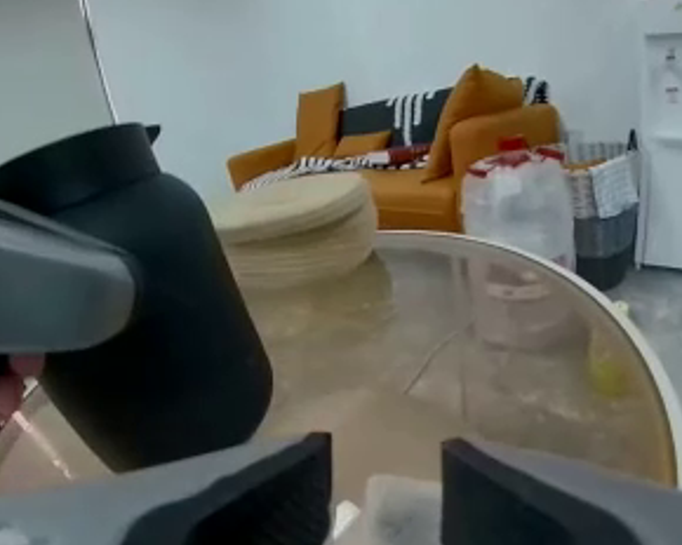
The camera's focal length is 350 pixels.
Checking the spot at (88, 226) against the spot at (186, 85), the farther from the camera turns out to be the spot at (186, 85).
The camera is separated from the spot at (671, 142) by 72.3 cm.
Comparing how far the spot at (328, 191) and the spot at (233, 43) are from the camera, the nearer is the spot at (328, 191).
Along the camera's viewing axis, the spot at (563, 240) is 70.0 cm out.
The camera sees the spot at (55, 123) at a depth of 218.8 cm.
